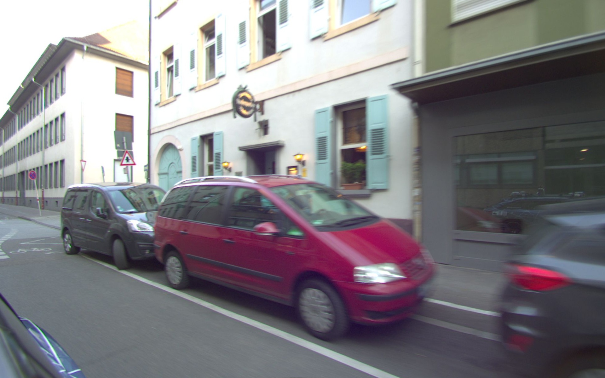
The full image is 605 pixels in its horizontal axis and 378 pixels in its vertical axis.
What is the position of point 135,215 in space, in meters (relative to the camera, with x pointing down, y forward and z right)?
(0.55, 6.46, -3.33)

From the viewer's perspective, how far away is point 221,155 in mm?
10342

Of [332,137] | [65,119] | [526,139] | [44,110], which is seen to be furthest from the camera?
[44,110]

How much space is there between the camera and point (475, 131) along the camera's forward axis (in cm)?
549

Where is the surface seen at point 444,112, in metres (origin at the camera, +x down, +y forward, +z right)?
(-1.35, 5.84, 2.72)

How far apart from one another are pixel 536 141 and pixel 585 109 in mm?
5322

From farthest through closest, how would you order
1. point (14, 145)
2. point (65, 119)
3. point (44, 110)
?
point (14, 145), point (44, 110), point (65, 119)

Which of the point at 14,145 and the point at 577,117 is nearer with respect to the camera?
the point at 577,117

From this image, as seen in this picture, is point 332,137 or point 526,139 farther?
point 526,139

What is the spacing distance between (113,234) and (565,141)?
1165 cm

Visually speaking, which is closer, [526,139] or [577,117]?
[577,117]

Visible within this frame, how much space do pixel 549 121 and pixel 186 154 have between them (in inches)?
423

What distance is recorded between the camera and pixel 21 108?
119 feet

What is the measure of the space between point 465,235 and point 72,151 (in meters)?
25.5

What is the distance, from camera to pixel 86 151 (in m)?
22.5

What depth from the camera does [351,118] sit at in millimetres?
7955

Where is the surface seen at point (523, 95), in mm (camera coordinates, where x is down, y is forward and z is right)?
(-1446, 5080, 3651)

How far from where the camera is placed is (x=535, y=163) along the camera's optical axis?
9.15 meters

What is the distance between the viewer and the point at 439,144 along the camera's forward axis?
5.86 m

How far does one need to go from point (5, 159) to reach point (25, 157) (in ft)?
48.7

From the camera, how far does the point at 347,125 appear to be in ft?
26.2

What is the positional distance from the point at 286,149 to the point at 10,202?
49292mm

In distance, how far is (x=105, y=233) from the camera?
654 cm
